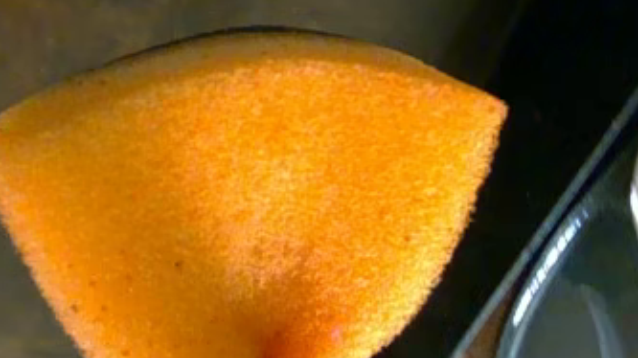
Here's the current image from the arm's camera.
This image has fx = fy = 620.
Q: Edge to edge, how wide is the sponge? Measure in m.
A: 0.055
